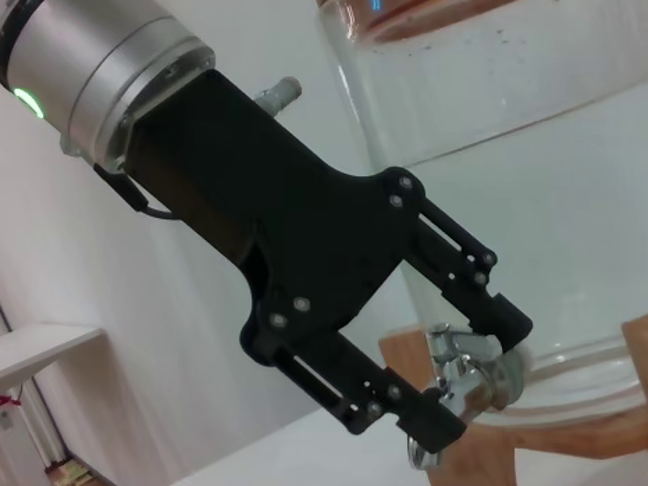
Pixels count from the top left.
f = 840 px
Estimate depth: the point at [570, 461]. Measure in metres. 0.58 metres
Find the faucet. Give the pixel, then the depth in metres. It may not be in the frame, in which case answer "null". [469, 367], 0.37 metres
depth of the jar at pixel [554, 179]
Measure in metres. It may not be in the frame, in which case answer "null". 0.35 metres
